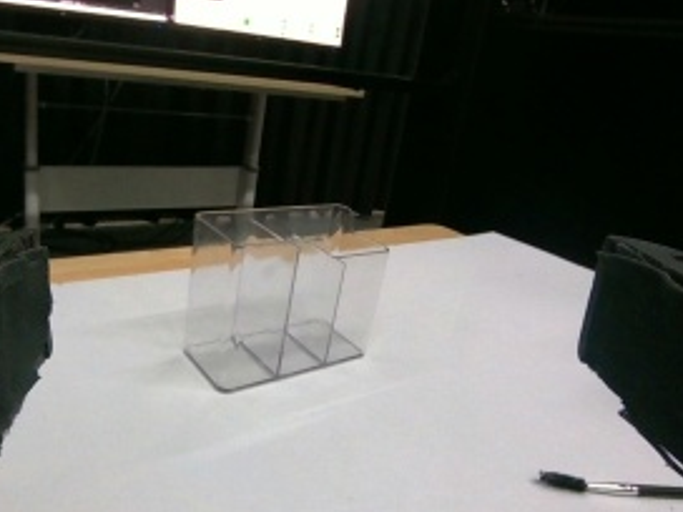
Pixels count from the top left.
Q1. Do you know how wide the organizer is in centimeters? Round it.
A1. 13 cm

